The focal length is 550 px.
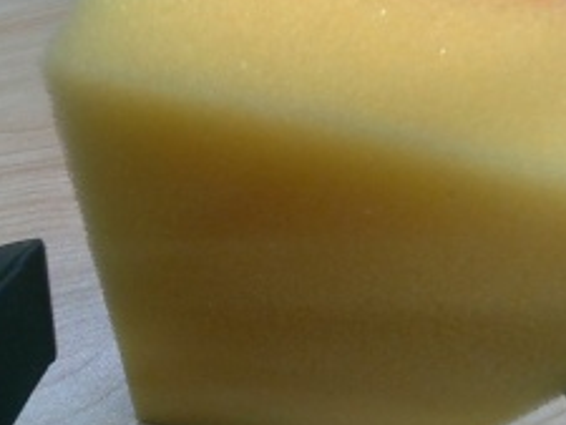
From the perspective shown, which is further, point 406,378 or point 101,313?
point 101,313

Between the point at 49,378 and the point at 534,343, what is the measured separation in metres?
0.11

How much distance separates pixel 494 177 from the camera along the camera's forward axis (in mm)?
51

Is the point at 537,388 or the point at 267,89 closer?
the point at 267,89

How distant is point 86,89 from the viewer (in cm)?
4.8

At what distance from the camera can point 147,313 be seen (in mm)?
81

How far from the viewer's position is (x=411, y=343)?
0.08 m

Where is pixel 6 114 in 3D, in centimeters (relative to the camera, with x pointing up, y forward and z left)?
(3.3, 18.0, 9.5)

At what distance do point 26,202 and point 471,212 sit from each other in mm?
144

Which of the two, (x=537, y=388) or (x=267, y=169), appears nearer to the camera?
(x=267, y=169)

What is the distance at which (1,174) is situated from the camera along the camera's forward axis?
0.17 metres

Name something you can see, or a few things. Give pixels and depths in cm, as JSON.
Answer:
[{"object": "yellow sponge", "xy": [408, 235], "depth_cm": 5.8}]

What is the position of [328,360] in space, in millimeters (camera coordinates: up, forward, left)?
(-23, 86, -7)

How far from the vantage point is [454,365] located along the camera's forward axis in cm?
8.1

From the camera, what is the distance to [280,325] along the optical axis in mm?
78

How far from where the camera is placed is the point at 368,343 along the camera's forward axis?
0.258 feet

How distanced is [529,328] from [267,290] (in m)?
0.03

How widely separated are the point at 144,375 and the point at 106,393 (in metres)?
0.04
